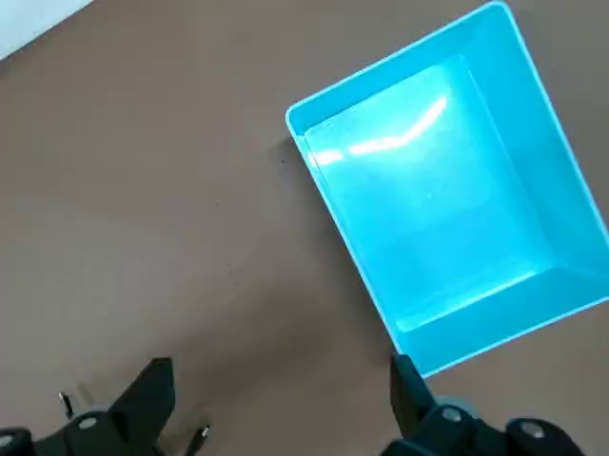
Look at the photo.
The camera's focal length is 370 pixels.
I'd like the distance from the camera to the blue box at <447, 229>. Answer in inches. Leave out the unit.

18.6

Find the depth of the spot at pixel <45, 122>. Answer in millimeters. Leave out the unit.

497

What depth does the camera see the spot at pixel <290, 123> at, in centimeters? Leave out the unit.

38.1

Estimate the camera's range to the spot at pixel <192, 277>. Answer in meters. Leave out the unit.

0.504

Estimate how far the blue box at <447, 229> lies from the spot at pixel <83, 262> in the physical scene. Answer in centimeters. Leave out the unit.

49.8

